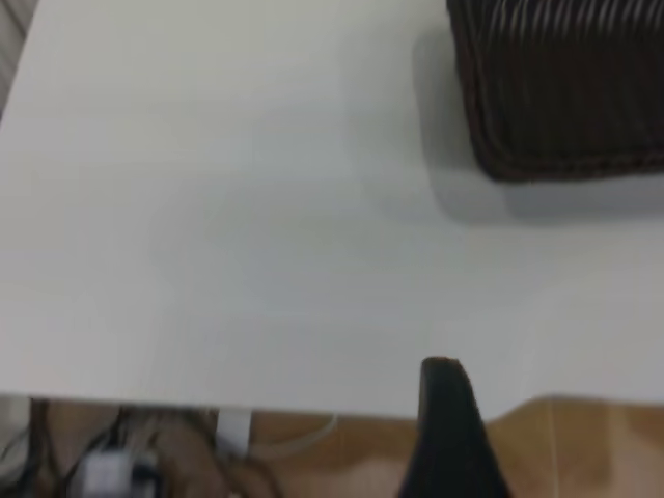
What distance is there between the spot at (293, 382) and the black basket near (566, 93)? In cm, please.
Roughly 33.2 cm.

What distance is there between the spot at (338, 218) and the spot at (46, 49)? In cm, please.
Roughly 30.5 cm.

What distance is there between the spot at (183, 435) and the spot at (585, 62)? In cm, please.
Roughly 113.0 cm.

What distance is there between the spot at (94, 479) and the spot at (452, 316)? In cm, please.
Roughly 77.7 cm.

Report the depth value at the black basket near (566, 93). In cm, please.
54.3 cm.

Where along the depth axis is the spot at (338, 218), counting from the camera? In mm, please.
515 mm, roughly.

